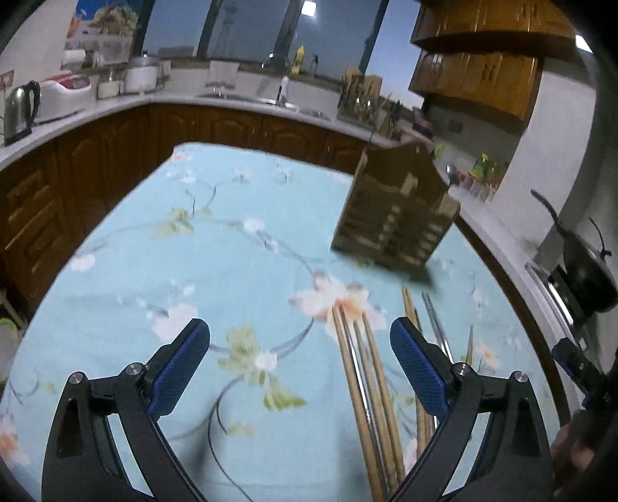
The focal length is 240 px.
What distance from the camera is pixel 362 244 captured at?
1.058ft

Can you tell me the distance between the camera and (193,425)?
12.7 cm

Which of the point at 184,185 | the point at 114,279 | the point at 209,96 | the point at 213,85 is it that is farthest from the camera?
the point at 213,85

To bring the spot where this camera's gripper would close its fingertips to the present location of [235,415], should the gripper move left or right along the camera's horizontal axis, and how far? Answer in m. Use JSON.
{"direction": "left", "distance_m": 0.046}

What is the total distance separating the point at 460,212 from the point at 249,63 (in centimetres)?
169.4

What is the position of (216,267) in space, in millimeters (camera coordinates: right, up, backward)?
(-90, -15, -254)

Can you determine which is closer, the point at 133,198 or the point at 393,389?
the point at 393,389

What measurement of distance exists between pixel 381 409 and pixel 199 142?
4.609 ft

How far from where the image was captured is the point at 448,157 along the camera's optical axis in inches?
42.31

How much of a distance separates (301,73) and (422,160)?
160.4 cm

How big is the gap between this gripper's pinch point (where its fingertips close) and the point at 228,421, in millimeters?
102

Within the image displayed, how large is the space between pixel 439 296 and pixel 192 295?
340 mm

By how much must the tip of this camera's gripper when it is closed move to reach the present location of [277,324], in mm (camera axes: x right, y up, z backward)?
(-19, -32, -90)

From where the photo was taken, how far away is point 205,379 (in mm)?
159

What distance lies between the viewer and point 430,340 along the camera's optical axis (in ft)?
0.816

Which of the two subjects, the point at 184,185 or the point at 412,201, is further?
the point at 184,185

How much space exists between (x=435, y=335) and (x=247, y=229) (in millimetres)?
288

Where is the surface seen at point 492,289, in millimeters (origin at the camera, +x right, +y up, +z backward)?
(426, -78, -388)

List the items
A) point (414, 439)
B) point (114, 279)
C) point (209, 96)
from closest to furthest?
point (414, 439) → point (114, 279) → point (209, 96)

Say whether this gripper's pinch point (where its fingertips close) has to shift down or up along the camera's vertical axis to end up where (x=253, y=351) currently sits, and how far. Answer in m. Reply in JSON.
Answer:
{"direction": "down", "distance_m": 0.049}

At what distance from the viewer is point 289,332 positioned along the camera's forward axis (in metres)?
0.217

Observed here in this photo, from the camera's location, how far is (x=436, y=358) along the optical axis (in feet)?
0.239

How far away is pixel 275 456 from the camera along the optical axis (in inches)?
4.93

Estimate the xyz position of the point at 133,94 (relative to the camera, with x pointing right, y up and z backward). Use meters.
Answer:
(-1.114, 1.079, -1.053)

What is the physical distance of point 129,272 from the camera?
0.207m

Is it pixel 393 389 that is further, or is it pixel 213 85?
pixel 213 85

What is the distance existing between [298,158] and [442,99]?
3.776 feet
